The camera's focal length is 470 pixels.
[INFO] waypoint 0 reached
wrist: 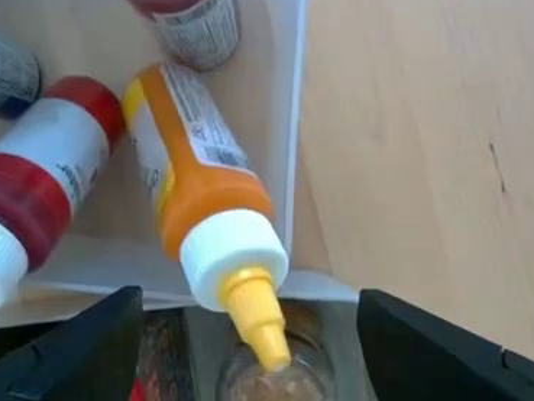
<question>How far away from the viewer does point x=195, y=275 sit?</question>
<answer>4.7 inches</answer>
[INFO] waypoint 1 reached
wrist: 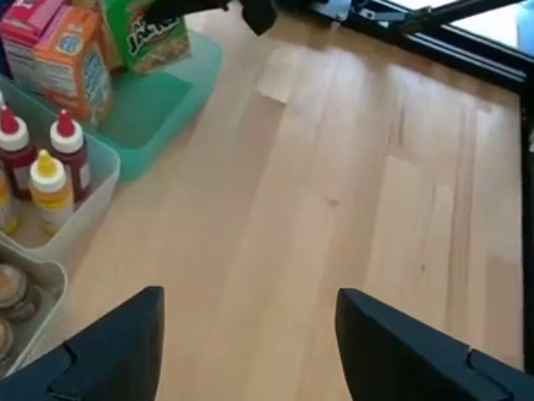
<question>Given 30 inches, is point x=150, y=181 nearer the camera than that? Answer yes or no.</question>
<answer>yes</answer>
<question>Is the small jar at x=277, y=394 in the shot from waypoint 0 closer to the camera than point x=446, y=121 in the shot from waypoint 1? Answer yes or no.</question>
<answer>yes</answer>
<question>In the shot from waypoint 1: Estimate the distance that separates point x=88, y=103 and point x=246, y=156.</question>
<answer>7.7 inches</answer>
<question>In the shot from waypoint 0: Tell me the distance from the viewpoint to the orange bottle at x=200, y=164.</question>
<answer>5.1 inches</answer>
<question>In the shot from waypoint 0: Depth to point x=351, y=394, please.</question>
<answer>8.0 inches</answer>
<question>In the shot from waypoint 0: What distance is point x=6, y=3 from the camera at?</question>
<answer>7.7 inches</answer>
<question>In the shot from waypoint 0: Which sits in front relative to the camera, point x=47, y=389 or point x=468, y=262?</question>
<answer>point x=47, y=389</answer>
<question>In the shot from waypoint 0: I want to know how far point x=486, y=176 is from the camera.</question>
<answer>8.0 inches</answer>
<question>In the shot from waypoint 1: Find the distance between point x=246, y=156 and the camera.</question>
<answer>22.1 inches</answer>
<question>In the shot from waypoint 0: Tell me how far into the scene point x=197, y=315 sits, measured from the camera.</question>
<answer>7.9 inches</answer>
